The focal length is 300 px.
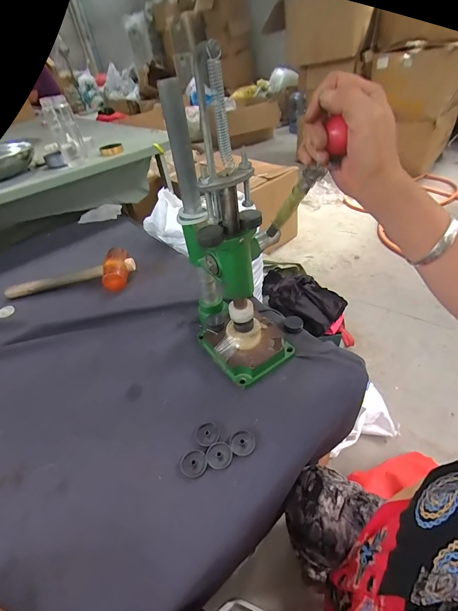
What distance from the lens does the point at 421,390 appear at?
0.97 metres

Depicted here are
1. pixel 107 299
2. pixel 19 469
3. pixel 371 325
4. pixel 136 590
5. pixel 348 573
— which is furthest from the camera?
pixel 371 325

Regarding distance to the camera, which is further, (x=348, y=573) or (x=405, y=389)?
(x=405, y=389)

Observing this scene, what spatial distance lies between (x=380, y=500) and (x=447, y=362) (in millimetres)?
900

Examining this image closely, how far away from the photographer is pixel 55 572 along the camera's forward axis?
0.33 metres

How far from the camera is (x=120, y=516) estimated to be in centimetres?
36.5

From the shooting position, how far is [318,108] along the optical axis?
0.924ft

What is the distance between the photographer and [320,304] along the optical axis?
39.65 inches

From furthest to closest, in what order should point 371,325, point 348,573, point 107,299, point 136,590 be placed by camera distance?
point 371,325
point 107,299
point 348,573
point 136,590

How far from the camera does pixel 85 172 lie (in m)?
0.84

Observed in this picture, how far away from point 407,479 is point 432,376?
1.555 ft

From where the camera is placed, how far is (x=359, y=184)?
0.986ft

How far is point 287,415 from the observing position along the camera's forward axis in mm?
427

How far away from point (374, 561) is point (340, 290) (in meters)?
1.22

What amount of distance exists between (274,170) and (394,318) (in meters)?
0.92

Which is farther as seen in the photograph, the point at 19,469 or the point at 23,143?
the point at 23,143

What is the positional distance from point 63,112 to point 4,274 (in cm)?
46.8

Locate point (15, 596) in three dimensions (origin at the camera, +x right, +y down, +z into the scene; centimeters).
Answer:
(-21.9, 29.8, 31.3)

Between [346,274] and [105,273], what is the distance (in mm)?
1214

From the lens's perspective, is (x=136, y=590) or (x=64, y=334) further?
(x=64, y=334)

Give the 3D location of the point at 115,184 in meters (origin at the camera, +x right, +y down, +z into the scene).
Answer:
(-0.401, -0.427, 1.077)

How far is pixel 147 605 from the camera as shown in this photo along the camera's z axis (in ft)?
1.02

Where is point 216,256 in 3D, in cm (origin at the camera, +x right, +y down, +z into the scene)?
(-1.7, -6.7, 41.3)
